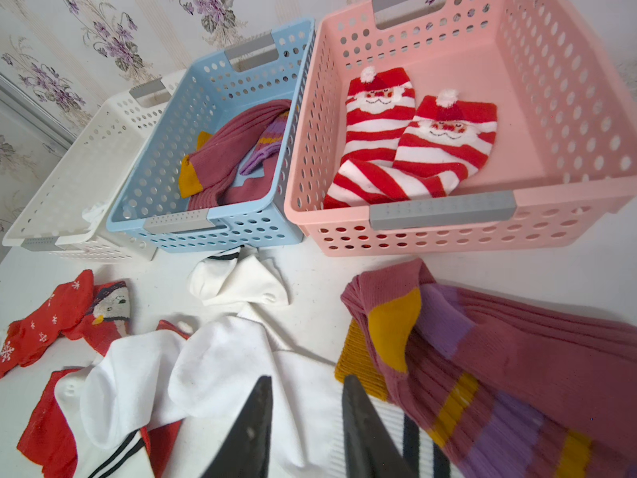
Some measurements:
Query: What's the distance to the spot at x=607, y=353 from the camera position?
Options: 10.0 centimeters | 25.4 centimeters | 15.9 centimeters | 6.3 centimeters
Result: 15.9 centimeters
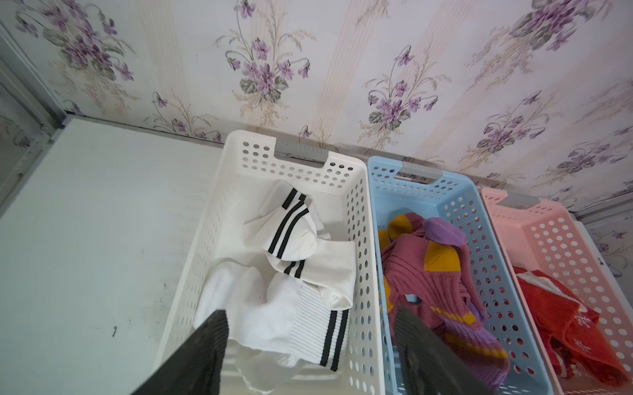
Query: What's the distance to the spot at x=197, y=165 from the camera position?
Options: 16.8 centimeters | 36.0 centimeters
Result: 36.0 centimeters
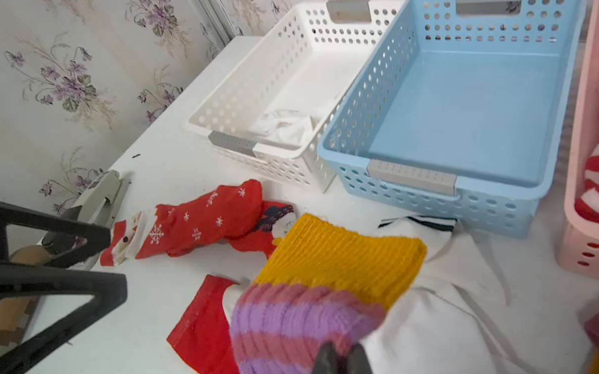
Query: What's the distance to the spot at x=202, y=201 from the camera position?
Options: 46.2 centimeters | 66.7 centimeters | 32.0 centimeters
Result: 46.2 centimeters
